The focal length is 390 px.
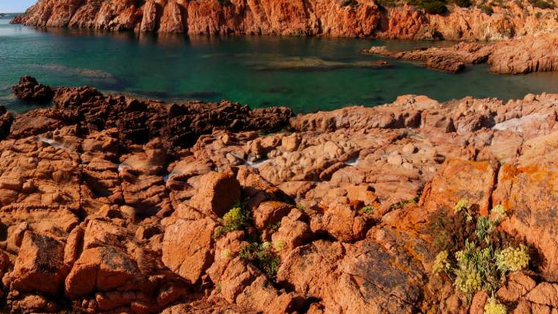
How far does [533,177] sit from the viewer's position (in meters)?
9.22

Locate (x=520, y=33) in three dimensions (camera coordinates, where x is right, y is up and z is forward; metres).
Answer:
(38.14, 19.76, 64.89)

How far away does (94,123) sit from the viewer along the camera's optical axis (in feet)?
82.6

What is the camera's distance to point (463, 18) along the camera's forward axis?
6944 centimetres

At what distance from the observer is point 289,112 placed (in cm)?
2879

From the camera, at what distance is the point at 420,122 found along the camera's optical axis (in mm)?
25116

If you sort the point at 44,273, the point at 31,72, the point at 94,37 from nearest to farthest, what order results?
the point at 44,273 < the point at 31,72 < the point at 94,37

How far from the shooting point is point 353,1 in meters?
74.3

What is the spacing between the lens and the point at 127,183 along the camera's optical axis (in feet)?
54.0

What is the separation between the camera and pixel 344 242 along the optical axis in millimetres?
10003

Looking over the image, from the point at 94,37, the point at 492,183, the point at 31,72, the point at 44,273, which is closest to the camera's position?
the point at 44,273

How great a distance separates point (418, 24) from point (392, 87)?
39.1 meters

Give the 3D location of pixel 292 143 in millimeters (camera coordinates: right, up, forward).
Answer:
(678, 752, 20773)

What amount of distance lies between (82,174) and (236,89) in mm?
22461

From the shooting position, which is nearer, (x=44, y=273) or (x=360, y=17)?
(x=44, y=273)

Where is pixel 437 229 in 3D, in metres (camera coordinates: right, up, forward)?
(3.48, -1.59, 9.10)

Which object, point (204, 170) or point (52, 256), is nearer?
point (52, 256)

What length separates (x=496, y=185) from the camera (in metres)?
9.69

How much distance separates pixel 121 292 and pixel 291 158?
1246 cm

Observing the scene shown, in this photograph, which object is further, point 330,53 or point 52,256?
point 330,53

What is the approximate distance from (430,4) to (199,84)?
2042 inches

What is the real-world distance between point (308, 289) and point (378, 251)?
5.70ft

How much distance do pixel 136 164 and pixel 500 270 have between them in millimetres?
15801
